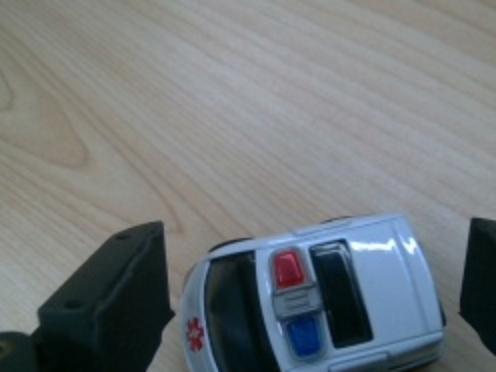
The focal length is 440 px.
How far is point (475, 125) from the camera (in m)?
0.142
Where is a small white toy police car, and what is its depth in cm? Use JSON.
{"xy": [313, 321], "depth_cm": 9.5}
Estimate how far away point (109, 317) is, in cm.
6.7
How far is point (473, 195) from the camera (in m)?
0.135
